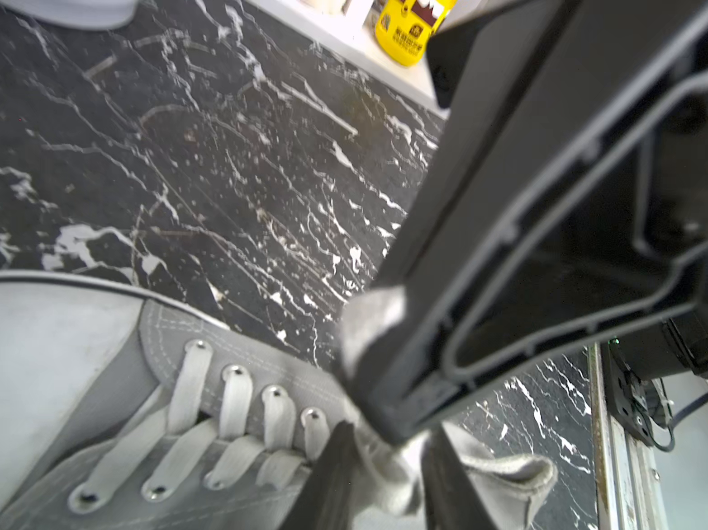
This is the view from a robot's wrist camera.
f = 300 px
sideways and up-down end effector shift to the yellow can:
Right 21 millimetres, up 168 millimetres.
